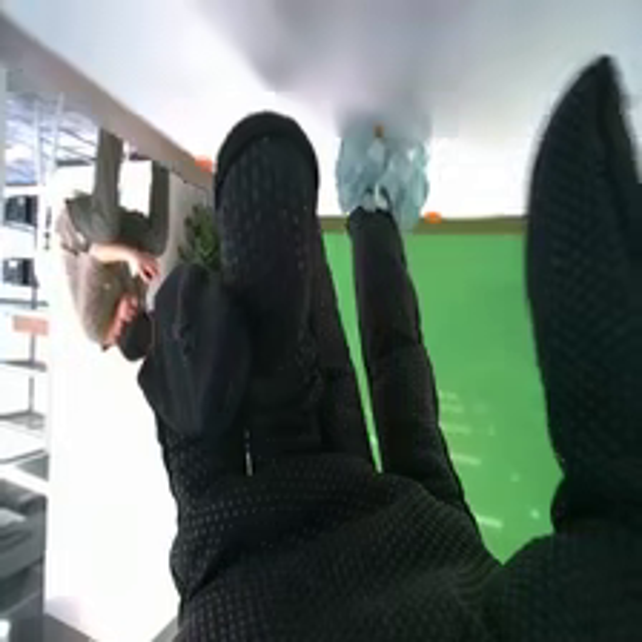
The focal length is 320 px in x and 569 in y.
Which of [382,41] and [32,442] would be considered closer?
[382,41]

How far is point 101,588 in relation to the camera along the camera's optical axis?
104.72 inches

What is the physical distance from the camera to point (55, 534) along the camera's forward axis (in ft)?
9.152

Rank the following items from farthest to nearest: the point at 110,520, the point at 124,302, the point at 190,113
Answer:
the point at 110,520, the point at 124,302, the point at 190,113

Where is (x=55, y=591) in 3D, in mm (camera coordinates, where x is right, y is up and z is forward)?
(-2323, -1331, 2782)

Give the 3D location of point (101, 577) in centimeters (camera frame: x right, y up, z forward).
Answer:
(-184.7, -121.0, 266.3)

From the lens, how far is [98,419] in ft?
8.804

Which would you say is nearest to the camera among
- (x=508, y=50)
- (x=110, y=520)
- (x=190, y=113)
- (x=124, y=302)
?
(x=508, y=50)

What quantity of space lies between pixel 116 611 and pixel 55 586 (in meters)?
0.636

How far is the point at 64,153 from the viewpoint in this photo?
7.397ft

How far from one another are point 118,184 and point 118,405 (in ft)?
4.140

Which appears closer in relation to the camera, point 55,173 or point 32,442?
point 55,173

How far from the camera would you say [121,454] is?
265.5cm

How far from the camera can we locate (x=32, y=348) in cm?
331.7

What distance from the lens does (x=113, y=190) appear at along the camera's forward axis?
71.53 inches

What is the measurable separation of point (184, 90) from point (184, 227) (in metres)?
2.960

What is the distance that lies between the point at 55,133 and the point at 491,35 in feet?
8.901

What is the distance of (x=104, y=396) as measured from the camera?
2.675 meters

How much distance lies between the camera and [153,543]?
264.9 cm

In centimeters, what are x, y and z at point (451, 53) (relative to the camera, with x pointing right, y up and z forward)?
(4.2, 5.0, 10.7)

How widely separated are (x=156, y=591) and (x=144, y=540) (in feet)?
0.837

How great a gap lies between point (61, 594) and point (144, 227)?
215.7 centimetres

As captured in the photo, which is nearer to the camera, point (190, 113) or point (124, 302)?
point (190, 113)
